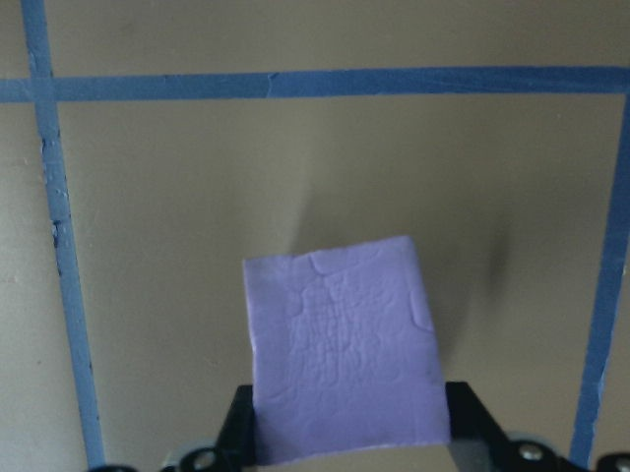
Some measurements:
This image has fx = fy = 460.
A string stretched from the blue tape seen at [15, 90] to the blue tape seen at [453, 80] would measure 18 cm.
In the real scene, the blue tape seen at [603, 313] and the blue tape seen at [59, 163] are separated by 24 cm, point to point.
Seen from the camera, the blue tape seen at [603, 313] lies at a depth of 19 cm.
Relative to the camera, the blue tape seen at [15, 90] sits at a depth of 19 cm.
